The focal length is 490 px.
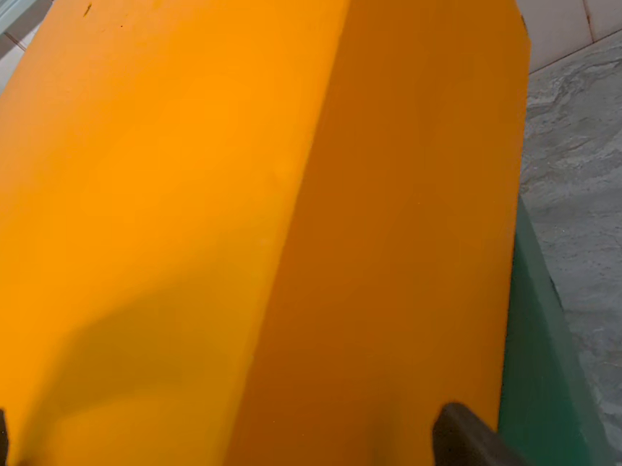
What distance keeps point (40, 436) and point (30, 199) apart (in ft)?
0.25

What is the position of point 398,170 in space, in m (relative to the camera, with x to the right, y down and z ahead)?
(0.018, -0.014, 0.113)

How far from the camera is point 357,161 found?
0.10 meters

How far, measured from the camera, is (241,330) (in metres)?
0.07

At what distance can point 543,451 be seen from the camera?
16.2cm

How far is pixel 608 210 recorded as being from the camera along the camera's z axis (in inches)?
17.04

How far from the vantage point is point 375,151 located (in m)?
0.10

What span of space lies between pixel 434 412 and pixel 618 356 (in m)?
0.33

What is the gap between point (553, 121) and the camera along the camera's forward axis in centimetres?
48.5

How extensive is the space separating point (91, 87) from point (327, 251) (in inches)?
4.46

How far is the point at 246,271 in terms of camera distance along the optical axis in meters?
0.08

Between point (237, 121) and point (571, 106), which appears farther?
point (571, 106)

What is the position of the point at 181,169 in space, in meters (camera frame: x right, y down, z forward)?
(-0.028, -0.013, 0.101)

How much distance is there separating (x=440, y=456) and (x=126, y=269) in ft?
0.23

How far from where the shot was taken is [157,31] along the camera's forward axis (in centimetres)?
14.3

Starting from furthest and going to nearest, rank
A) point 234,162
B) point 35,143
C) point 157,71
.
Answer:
point 35,143
point 157,71
point 234,162

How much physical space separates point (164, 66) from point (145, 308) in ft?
0.23

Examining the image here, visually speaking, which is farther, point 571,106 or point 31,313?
point 571,106

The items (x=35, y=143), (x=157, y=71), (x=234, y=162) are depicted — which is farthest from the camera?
(x=35, y=143)

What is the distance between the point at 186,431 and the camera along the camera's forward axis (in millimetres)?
73

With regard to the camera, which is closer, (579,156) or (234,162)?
(234,162)

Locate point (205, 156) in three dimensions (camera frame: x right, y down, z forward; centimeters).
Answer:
(-2.3, -1.5, 9.9)

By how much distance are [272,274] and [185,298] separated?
0.02 metres
